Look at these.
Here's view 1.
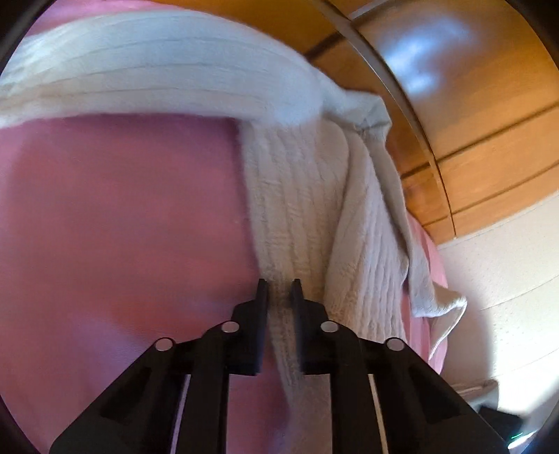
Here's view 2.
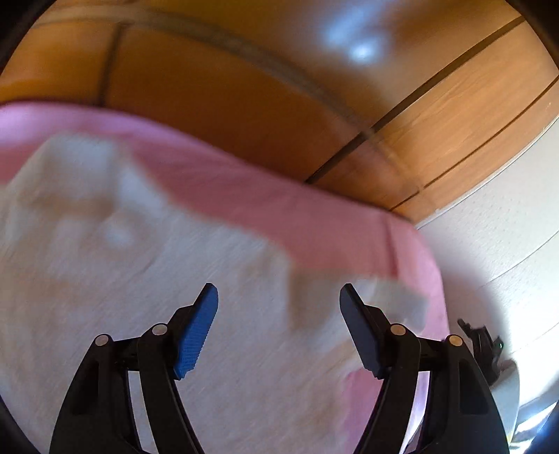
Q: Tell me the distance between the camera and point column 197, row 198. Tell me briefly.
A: About 8.0 in from the camera.
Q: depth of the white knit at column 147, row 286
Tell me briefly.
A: Looks like 4.9 in.
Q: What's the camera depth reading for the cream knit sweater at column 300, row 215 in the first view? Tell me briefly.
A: Roughly 5.6 in.
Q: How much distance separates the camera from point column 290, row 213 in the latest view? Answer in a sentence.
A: Its depth is about 11.1 in.
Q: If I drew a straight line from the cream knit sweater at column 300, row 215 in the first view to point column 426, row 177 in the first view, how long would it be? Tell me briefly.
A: About 19.3 in apart.
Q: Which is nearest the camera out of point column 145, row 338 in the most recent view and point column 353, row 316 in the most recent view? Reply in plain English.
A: Should be point column 145, row 338 in the most recent view.
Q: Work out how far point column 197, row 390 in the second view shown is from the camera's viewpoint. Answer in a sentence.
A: I'd say 4.4 in.
